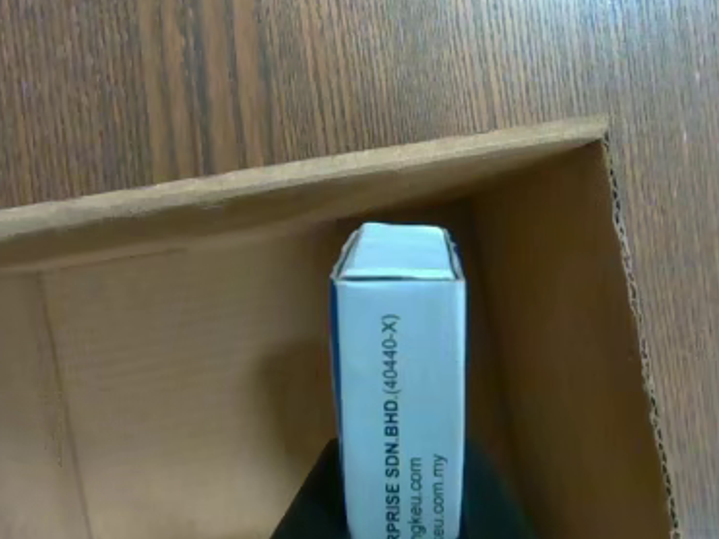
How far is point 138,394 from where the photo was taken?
0.19m

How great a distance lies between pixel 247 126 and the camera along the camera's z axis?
19.2 cm

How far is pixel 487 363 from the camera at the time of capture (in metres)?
0.19

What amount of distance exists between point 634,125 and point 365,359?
167 millimetres

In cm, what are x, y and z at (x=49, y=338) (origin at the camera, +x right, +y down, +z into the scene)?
(-9.0, 2.0, 19.2)

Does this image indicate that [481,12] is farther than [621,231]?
Yes

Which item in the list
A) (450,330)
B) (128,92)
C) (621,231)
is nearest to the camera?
(450,330)

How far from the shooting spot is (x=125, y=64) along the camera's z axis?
190 mm

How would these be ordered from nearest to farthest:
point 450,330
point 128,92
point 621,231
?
point 450,330 → point 621,231 → point 128,92

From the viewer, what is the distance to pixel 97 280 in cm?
19.3

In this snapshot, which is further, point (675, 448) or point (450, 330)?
point (675, 448)

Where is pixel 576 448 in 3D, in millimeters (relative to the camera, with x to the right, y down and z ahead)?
(48, 40, 138)

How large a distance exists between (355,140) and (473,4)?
0.187 ft

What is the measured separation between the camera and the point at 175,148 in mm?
192

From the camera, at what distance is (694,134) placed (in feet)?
0.65

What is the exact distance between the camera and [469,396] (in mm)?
195

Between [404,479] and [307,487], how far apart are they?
0.01 m

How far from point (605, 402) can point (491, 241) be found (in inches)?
2.85

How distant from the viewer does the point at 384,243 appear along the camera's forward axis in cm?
7.7

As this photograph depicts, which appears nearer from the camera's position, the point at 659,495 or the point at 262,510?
the point at 659,495

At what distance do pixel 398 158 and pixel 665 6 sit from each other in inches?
6.20

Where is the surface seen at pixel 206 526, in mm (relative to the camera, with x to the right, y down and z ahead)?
(-46, 77, 197)

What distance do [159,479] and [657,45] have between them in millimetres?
208
